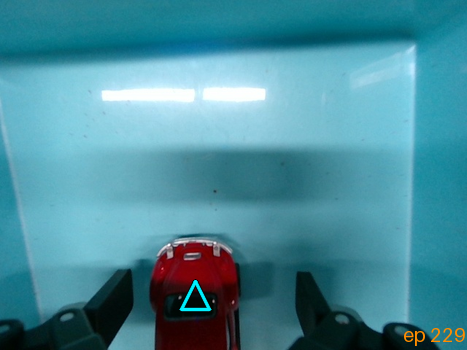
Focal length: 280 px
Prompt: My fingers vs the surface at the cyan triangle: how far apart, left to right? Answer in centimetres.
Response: Left by 0.8 cm

